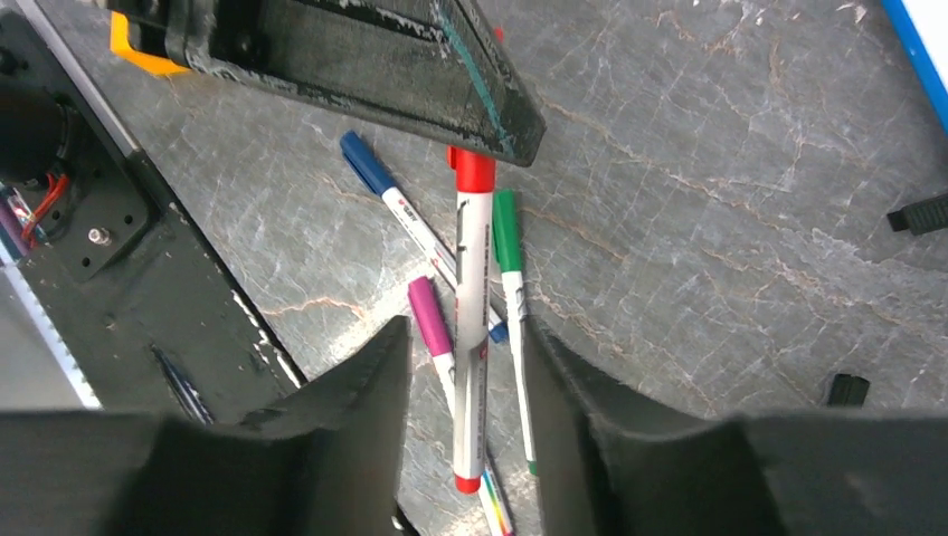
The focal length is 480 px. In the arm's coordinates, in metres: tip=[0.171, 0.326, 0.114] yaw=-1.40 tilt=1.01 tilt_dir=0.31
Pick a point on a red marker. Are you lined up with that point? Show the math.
Red marker: at (471, 324)
Going straight down, the gripper lands at: (467, 325)
Gap right in the image ≈ 0.003 m
Gap up in the image ≈ 0.000 m
Image right, in the arm's axes = (cos(yaw), sin(yaw)) = (cos(-1.40), sin(-1.40)) = (0.170, -0.985)
Image up, in the arm's axes = (-sin(yaw), cos(yaw)) = (0.985, 0.170)
Move = gap right × image right + gap up × image up = 0.003 × (0.170, -0.985) + 0.000 × (0.985, 0.170) = (0.001, -0.003) m
Target = tip + move = (0.171, 0.326) + (0.001, -0.003) = (0.172, 0.323) m
Distance to move = √(0.001² + (-0.003)²) = 0.003 m
Lined up (within 0.02 m)? 0.003 < 0.02, so yes
